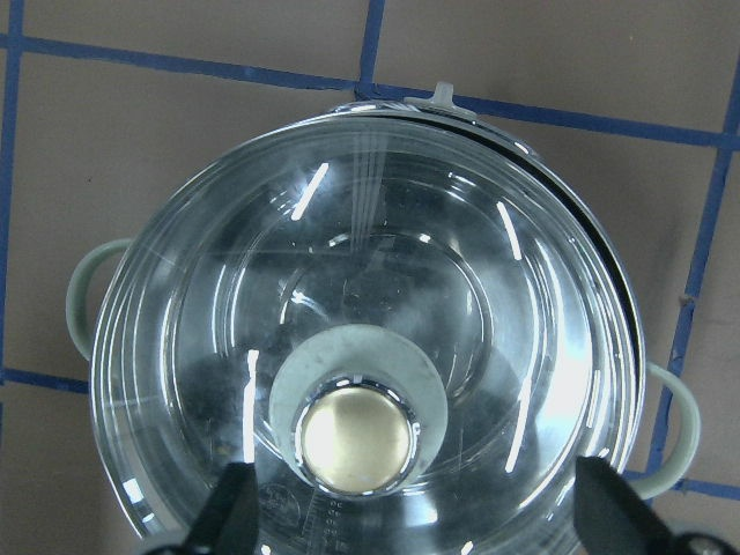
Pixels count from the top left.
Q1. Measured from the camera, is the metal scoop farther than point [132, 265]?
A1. No metal scoop in view

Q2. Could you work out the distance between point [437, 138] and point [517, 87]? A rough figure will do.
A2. 6 inches

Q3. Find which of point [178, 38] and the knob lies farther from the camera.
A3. Point [178, 38]

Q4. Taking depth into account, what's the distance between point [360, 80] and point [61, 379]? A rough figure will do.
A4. 12 inches

